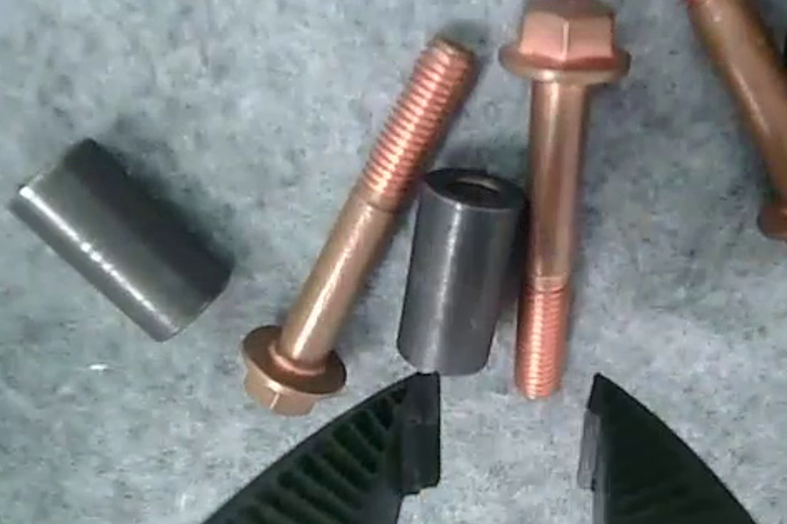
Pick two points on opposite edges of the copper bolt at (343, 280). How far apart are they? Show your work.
Actual span ≈ 7.2 cm
Endpoints: (266, 406), (474, 70)
Span in the image = √((474 − 266)² + (406 − 70)²) = 395 px
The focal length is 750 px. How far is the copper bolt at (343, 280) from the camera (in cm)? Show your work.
Depth = focal length × actual span / span in the image = 750 × 7.2 / 395 = 13.7 cm
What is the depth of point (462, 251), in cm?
12.7
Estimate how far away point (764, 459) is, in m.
0.166
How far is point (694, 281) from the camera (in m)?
0.146
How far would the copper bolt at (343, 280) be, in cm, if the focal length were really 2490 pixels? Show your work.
Depth = focal length × actual span / span in the image = 2490 × 7.2 / 395 = 45.4 cm
